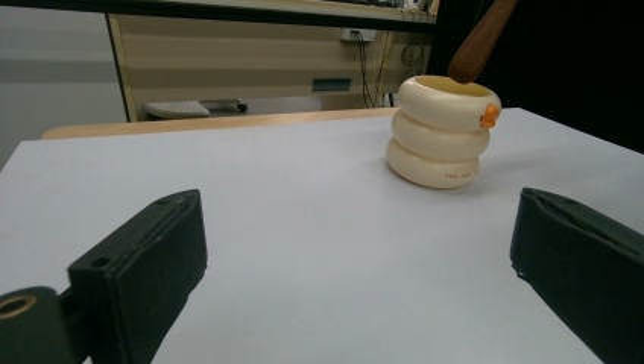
1. Let me check the distance from the spot at x=110, y=15 to the spot at x=628, y=197. Measure in cm. Tell me briefly.
Just about 143.0 cm.
2. Estimate the distance that separates the spot at x=538, y=329 and the spot at x=377, y=150. Measure in cm. Tell me briefly.
Close to 26.1 cm.
3. How far does the spot at x=110, y=15 lie from the point of view of this shot (cm)? Answer in a sentence.
The camera is 111.5 cm from the spot at x=110, y=15.
4. what is distance of the spot at x=230, y=298 to the camera
Measure in cm. Answer in a sentence.
That's 20.5 cm.
5. I need to know which is nearer the camera, the spot at x=111, y=281 or the spot at x=280, y=328. Answer in a sentence.
The spot at x=111, y=281 is closer.
6. Please compare the spot at x=538, y=329 and the spot at x=377, y=150 and say which is nearer to the camera. Answer in a sentence.
It looks like the spot at x=538, y=329 is nearer.
